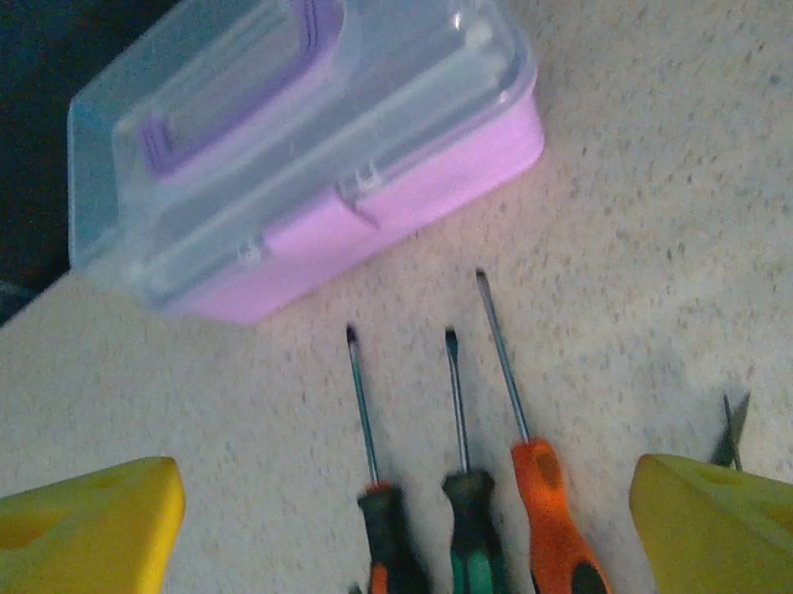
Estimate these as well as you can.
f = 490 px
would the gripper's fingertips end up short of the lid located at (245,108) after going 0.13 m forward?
Yes.

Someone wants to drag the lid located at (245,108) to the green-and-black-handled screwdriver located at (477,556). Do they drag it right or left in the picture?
right

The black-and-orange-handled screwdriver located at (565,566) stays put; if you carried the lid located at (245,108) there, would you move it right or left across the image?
right

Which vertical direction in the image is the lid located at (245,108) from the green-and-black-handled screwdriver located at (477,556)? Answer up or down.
up

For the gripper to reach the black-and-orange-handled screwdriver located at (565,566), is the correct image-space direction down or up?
down

